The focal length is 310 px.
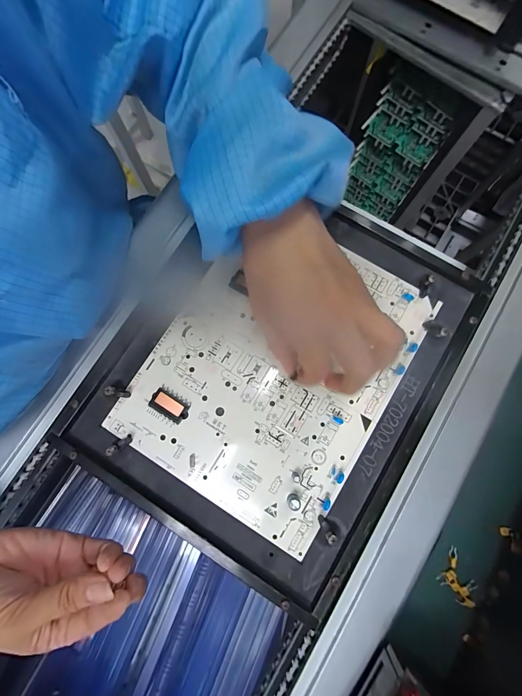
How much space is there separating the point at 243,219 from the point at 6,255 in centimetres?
13.0

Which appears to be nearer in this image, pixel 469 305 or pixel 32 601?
pixel 32 601

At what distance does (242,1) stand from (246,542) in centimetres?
39.0

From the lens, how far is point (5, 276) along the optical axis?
0.570ft

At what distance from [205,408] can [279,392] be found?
6.9 centimetres

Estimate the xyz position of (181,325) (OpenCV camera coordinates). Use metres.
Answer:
(-0.076, -0.022, 0.296)

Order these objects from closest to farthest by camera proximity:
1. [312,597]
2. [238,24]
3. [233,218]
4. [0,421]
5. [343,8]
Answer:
[233,218], [238,24], [0,421], [312,597], [343,8]

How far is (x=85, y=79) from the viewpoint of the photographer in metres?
0.207

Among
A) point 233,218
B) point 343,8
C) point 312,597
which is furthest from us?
point 343,8

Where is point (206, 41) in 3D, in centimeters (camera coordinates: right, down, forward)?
(-3.6, -19.9, 20.1)

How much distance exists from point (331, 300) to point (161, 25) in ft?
0.621

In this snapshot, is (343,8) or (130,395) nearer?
(130,395)

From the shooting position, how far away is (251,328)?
0.966ft

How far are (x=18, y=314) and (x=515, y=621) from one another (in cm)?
42.3

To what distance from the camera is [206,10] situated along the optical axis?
0.193 meters

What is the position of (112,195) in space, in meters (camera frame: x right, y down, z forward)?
(-0.148, -0.152, 0.309)

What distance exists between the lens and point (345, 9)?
14.20 inches

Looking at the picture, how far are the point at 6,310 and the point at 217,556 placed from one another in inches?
9.16

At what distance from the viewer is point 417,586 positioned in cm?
25.3

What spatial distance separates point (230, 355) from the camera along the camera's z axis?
11.44 inches

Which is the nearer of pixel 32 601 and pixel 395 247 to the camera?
pixel 32 601

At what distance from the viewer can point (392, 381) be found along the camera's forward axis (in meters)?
0.285

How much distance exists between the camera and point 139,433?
0.917 feet
